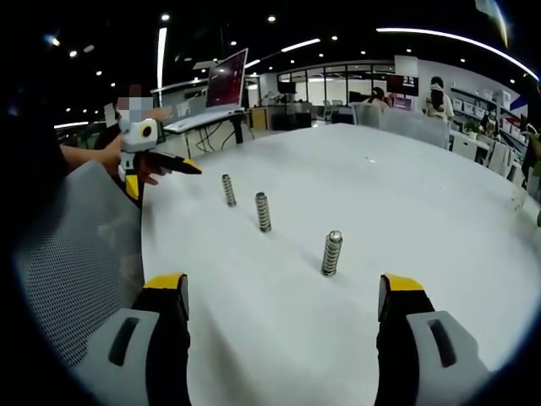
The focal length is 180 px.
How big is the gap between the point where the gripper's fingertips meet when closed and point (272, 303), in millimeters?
52

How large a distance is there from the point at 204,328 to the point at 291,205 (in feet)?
0.757

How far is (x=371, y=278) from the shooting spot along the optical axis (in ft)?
0.539

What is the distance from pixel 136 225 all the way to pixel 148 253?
0.121 metres

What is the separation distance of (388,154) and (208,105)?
81.5cm

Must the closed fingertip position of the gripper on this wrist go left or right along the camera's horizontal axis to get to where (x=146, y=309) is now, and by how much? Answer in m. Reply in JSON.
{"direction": "left", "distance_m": 0.053}

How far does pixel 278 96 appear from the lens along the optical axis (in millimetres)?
5280

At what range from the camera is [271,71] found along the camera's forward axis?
519.7 centimetres

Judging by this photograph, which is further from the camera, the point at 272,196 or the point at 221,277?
the point at 272,196

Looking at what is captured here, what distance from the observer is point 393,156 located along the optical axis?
49.9cm

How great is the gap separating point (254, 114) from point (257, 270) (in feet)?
18.552

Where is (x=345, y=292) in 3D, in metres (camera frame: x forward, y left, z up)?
(0.157, -0.070, -0.094)

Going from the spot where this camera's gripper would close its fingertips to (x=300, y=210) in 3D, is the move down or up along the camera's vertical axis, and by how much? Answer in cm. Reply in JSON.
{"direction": "up", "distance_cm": 4.5}

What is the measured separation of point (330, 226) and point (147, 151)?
37.0 cm

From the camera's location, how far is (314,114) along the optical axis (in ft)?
18.708

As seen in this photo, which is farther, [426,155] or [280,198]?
[426,155]

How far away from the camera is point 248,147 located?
0.681m

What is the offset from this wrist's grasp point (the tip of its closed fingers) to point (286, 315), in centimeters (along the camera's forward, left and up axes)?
(1.8, -0.4, -4.8)

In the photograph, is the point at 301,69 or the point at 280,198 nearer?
the point at 280,198

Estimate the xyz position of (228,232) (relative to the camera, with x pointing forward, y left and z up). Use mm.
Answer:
(258, 73, -48)

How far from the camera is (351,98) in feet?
14.803

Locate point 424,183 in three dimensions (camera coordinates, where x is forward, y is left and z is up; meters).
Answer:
(0.333, -0.366, 0.042)

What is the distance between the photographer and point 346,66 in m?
4.147

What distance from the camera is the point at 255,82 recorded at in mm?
5311

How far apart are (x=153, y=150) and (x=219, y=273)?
29.3 cm

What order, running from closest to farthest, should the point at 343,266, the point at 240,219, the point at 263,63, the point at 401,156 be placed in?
1. the point at 343,266
2. the point at 240,219
3. the point at 401,156
4. the point at 263,63

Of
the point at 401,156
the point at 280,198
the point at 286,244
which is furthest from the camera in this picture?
the point at 401,156
